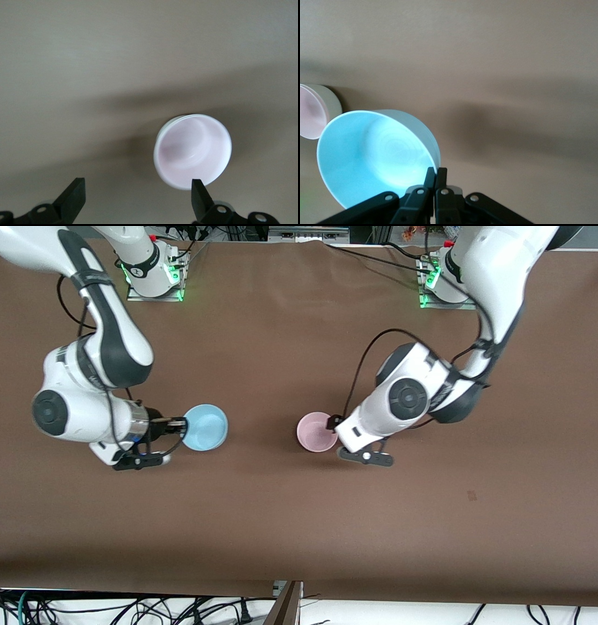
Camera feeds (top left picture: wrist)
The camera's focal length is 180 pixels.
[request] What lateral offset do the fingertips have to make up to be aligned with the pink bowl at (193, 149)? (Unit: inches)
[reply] 3.4 in to the right.
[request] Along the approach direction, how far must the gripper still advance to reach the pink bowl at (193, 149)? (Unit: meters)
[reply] Around 0.158 m to go.
